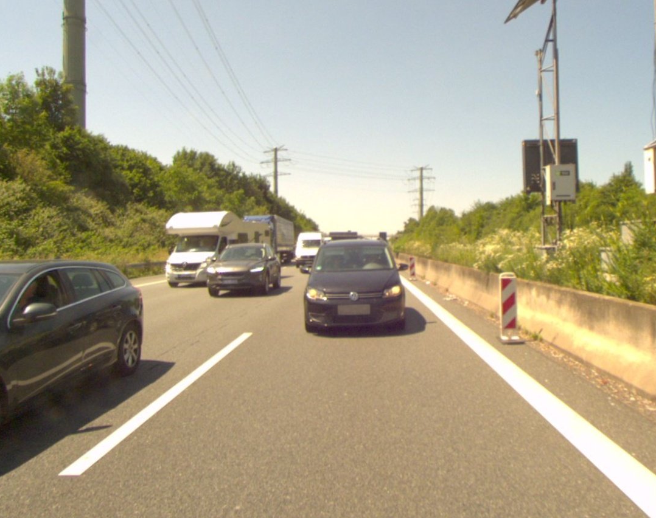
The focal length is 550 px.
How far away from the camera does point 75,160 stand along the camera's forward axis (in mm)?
45831

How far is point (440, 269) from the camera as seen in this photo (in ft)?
63.9

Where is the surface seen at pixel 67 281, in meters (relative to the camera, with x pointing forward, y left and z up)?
(5.99, 2.69, -0.23)

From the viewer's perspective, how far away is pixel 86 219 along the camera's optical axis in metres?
37.0

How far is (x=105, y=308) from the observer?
6533mm

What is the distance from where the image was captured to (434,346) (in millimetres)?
8688

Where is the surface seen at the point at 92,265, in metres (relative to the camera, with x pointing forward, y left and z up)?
(28.03, 11.42, -0.32)

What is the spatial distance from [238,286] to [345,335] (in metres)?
7.72

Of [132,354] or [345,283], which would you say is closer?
[132,354]

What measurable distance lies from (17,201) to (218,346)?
26.6 metres

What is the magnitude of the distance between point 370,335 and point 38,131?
3783 centimetres

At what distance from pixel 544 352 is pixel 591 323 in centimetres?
130

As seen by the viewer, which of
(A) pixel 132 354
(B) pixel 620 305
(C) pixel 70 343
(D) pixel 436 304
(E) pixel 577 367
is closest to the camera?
(C) pixel 70 343

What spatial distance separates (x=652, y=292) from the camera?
551 cm

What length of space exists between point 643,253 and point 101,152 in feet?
158

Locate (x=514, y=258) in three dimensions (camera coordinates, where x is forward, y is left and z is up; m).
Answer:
(11.17, -3.87, 0.01)

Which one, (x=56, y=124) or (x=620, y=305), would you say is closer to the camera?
(x=620, y=305)

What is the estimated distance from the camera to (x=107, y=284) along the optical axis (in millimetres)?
6789

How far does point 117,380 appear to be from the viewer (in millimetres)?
6597

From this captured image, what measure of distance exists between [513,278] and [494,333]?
1196 mm

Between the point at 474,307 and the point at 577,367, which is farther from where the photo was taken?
the point at 474,307

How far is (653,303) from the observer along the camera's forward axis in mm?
5219

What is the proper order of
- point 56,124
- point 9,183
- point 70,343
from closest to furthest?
point 70,343 < point 9,183 < point 56,124
